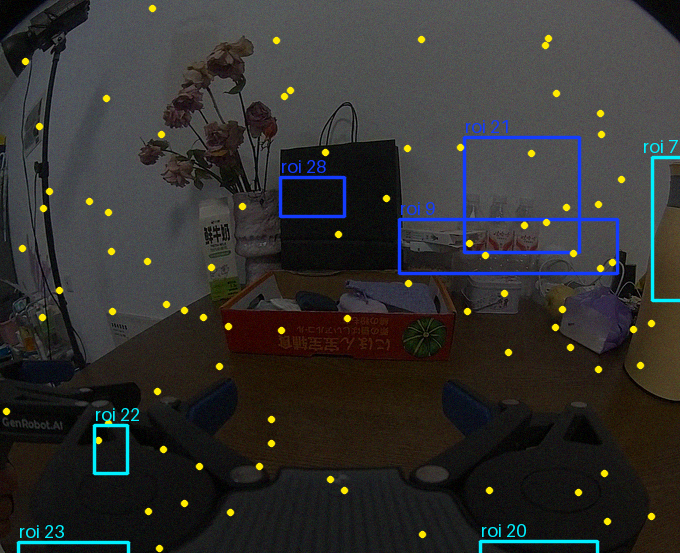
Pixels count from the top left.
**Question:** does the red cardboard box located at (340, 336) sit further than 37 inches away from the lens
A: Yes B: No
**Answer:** B

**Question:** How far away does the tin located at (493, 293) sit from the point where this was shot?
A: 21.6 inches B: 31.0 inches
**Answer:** A

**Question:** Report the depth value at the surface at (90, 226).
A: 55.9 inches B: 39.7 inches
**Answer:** B

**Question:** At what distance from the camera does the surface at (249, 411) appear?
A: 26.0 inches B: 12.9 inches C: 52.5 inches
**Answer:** B

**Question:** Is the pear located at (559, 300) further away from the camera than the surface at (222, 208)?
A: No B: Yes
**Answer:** A

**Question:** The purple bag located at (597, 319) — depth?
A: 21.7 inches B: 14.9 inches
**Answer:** B

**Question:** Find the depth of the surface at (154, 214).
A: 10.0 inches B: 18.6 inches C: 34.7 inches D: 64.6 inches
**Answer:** C

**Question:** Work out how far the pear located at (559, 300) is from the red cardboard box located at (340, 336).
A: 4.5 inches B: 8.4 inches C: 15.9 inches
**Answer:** C

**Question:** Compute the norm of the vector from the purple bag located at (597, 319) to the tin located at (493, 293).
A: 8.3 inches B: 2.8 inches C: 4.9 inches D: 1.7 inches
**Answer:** A

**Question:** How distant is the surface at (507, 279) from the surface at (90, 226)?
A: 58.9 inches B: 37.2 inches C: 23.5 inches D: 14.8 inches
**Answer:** A

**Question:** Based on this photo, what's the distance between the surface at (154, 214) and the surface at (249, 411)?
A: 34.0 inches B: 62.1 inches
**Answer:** A

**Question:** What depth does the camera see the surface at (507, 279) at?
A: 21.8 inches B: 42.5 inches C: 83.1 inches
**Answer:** A

